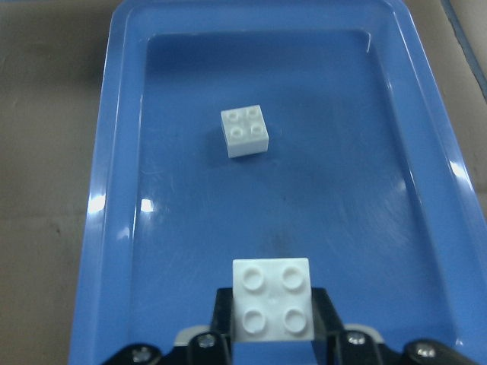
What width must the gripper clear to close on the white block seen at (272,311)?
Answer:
Approximately 0.031 m.
